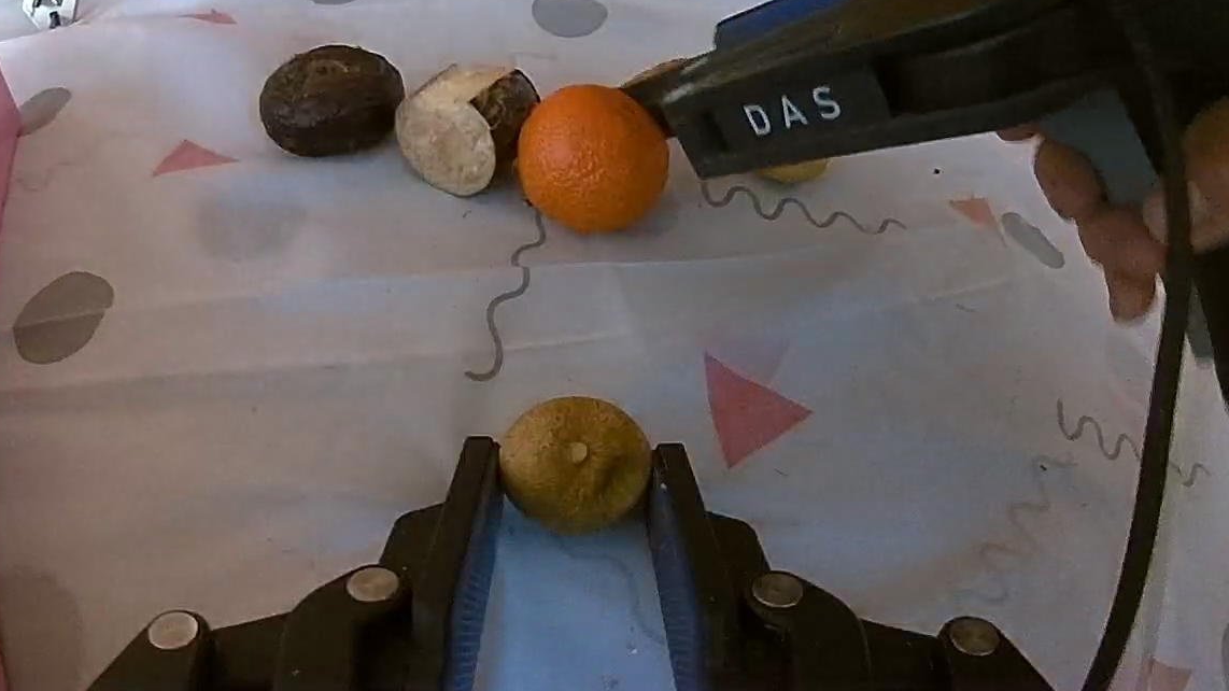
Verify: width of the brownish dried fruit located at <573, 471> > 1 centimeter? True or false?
True
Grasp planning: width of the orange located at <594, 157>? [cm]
I'd put it at 3.8 centimeters.
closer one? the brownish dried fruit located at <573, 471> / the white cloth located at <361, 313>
The brownish dried fruit sits closer.
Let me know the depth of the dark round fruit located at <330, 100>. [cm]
Roughly 17.0 centimeters from the viewpoint.
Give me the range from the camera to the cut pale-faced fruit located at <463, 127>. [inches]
The depth is 6.3 inches.
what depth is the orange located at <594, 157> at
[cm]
It's roughly 15.3 centimeters from the lens.
